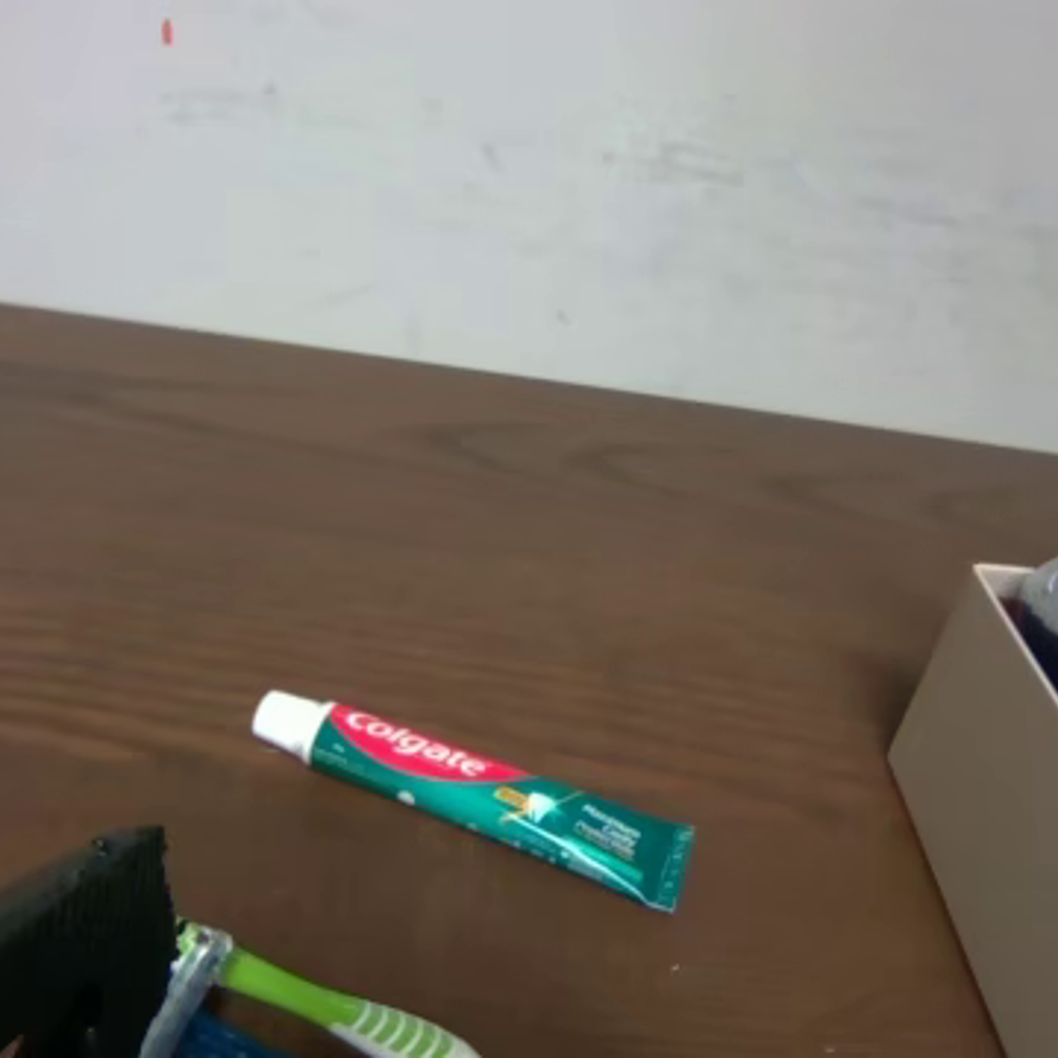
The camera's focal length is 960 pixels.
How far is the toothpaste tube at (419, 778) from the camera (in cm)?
30.5
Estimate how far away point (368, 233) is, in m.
0.559
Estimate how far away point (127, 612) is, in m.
0.359
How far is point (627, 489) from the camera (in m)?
0.512
